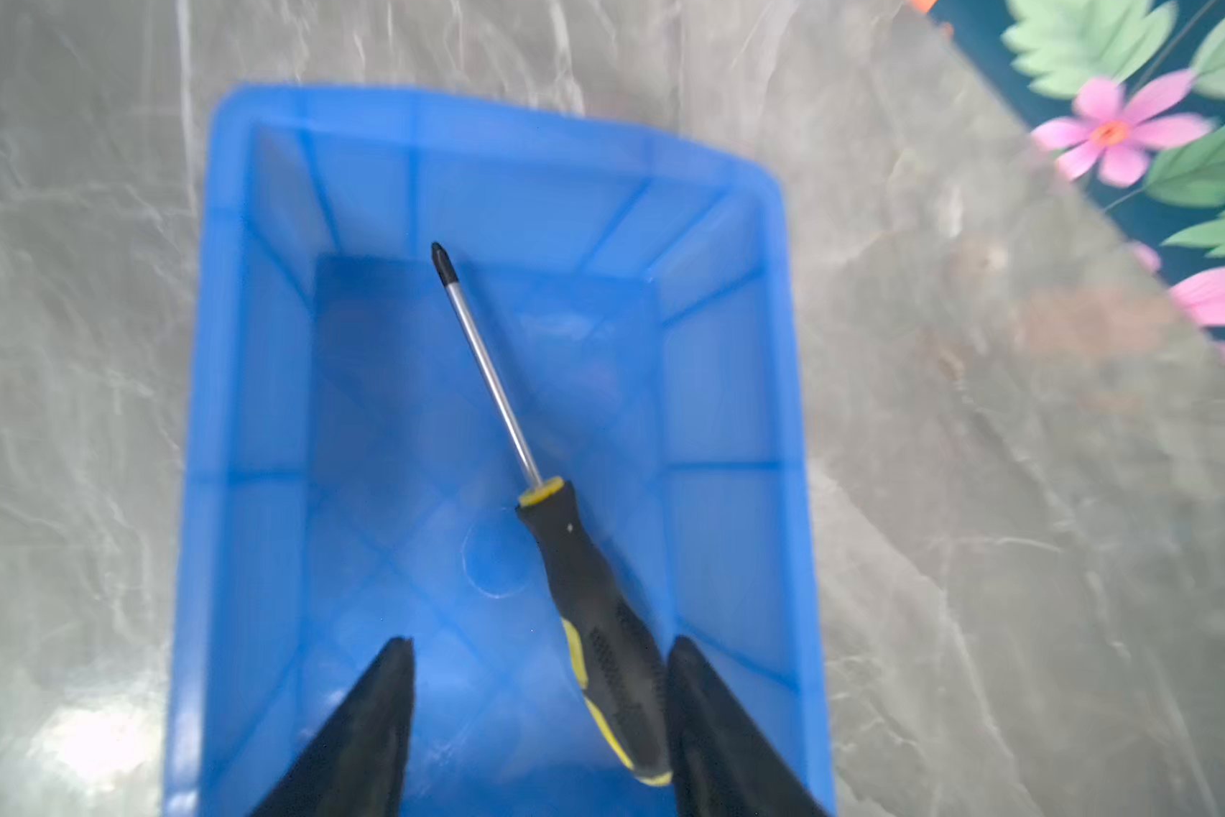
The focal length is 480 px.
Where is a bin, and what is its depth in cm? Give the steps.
Pixel: (255, 402)
Endpoints: (186, 451), (804, 451)
Size in pixels = 804 - 186 = 618 px
Physical size ≈ 13.5 cm
Distance from the camera = focal length · physical size / size in pixels = 480 · 13.5 / 618 = 10.5 cm
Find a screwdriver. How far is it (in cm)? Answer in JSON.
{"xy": [582, 589], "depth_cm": 14.4}
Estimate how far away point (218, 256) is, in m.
0.095
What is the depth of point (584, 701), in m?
0.152
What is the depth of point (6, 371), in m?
0.130
